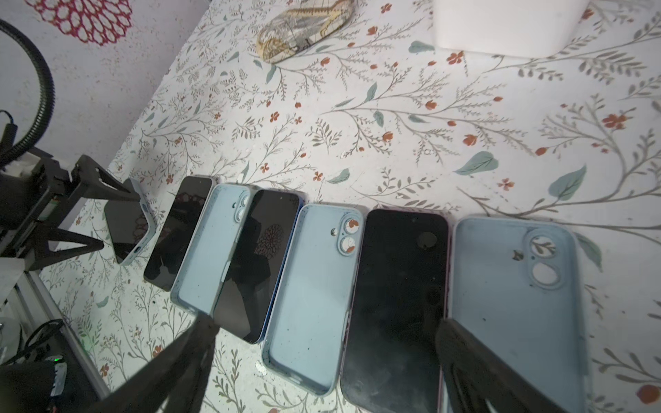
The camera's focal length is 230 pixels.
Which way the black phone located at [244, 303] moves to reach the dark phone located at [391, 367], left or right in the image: right.
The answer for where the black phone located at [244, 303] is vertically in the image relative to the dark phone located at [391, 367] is up.
